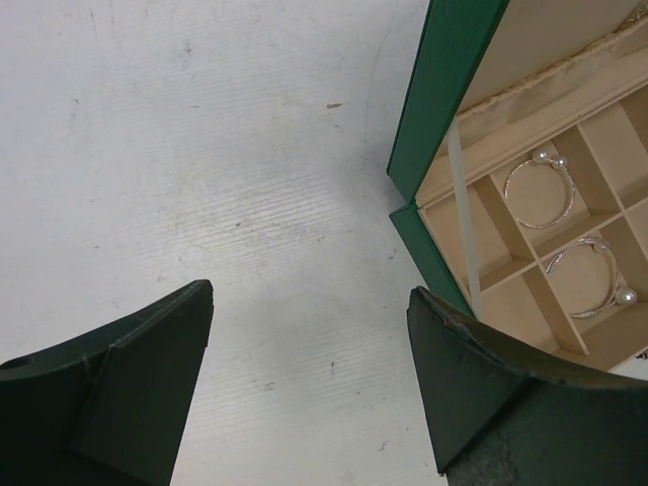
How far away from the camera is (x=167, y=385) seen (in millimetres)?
109

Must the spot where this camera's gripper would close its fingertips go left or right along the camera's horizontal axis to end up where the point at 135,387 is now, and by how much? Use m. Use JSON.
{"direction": "left", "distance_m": 0.038}

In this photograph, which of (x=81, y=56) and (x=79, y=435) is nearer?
(x=79, y=435)

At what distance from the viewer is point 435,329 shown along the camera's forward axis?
112mm

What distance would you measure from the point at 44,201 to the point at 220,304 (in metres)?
0.15

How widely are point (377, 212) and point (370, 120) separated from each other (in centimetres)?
7.4

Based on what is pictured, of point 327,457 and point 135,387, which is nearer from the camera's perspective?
point 135,387

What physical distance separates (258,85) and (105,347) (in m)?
0.28

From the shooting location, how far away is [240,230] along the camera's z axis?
0.31m

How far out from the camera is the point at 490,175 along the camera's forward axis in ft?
0.96

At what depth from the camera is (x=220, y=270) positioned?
31.0 cm

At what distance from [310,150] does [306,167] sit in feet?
0.05

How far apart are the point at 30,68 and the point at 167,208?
0.487 feet

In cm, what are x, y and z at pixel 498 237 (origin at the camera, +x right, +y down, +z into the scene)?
(14.2, -0.8, 31.9)

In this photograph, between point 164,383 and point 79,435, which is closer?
point 79,435

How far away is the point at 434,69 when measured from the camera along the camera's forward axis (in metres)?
0.15

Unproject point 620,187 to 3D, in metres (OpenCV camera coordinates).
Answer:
(0.251, -0.050, 0.331)

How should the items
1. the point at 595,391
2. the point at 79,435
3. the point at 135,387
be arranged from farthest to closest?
the point at 135,387
the point at 79,435
the point at 595,391

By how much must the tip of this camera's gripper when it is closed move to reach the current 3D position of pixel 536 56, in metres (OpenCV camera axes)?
(0.102, -0.104, 0.030)

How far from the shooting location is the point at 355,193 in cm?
32.0

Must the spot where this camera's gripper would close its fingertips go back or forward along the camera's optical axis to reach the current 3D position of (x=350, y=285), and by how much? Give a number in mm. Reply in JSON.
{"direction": "forward", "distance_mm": 168}

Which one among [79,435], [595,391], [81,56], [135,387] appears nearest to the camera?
[595,391]

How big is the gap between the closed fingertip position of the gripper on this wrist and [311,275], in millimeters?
166

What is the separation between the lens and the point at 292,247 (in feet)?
1.03

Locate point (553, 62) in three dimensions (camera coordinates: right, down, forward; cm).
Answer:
(11.6, -9.3, 19.8)

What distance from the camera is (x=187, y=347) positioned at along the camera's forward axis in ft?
0.41

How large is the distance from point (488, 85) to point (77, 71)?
0.30 m
